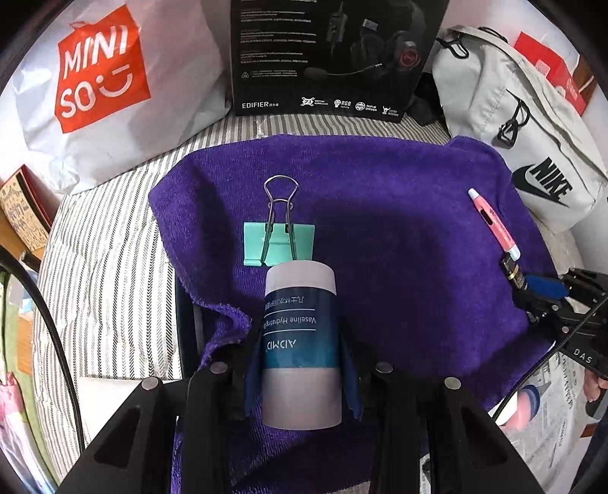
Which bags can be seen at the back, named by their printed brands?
Miniso bag, Nike bag
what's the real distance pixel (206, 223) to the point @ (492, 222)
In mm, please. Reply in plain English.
The vector from pixel (206, 223) to the point @ (492, 222) has a length of 252 mm.
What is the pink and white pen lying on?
The pen is lying on the purple towel.
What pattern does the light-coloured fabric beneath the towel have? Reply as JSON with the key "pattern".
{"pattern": "striped"}
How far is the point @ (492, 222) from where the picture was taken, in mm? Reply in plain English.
Seen from the camera, the point @ (492, 222) lies at a depth of 172 mm.
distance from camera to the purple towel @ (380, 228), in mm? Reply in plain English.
Relative to the camera, the purple towel @ (380, 228) sits at a depth of 161 mm.
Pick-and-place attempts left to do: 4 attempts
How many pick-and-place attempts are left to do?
There are 4 attempts left to do.
